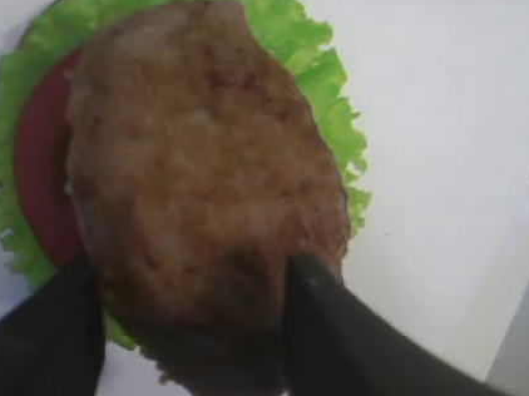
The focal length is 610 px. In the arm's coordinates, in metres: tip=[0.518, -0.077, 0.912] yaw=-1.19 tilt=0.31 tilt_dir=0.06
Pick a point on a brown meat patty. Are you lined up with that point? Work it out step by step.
Brown meat patty: pixel (201, 189)
Spot straight below the gripper: (195, 302)
Gap right in the picture ≈ 0.000 m
Gap up in the picture ≈ 0.024 m
Picture right, in the arm's axes = (cos(yaw), sin(yaw)) = (cos(-1.19), sin(-1.19)) = (0.372, -0.928)
Picture up, in the arm's axes = (-sin(yaw), cos(yaw)) = (0.928, 0.372)
Move = gap right × picture right + gap up × picture up = 0.000 × (0.372, -0.928) + 0.024 × (0.928, 0.372) = (0.022, 0.009) m
Goal = tip + move = (0.518, -0.077) + (0.022, 0.009) = (0.540, -0.068) m
Distance to move = √(0.022² + 0.009²) = 0.024 m
Lined up (within 0.02 m)? 0.024 ≥ 0.02, so no
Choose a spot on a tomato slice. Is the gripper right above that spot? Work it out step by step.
Tomato slice: pixel (43, 166)
Spot straight below the gripper: (195, 302)
Gap right in the picture ≈ -0.036 m
Gap up in the picture ≈ 0.024 m
Picture right, in the arm's axes = (cos(yaw), sin(yaw)) = (cos(-1.19), sin(-1.19)) = (0.372, -0.928)
Picture up, in the arm's axes = (-sin(yaw), cos(yaw)) = (0.928, 0.372)
Move = gap right × picture right + gap up × picture up = -0.036 × (0.372, -0.928) + 0.024 × (0.928, 0.372) = (0.009, 0.042) m
Goal = tip + move = (0.518, -0.077) + (0.009, 0.042) = (0.527, -0.035) m
Distance to move = √(0.009² + 0.042²) = 0.043 m
Lined up (within 0.02 m)? 0.043 ≥ 0.02, so no
